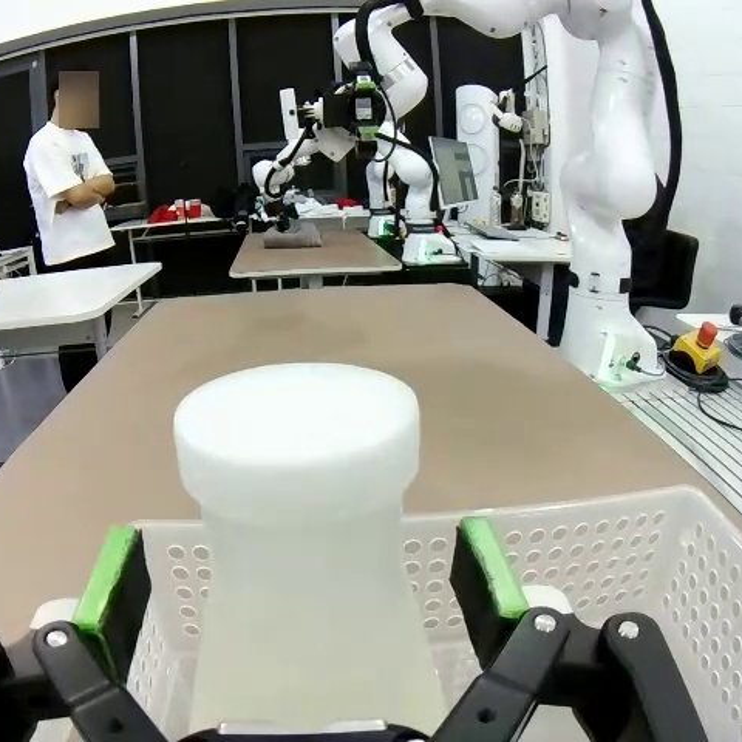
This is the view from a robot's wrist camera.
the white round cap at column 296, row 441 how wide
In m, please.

0.049 meters

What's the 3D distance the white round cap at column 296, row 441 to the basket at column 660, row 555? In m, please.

0.251 meters

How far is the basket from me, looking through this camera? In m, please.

0.243 meters

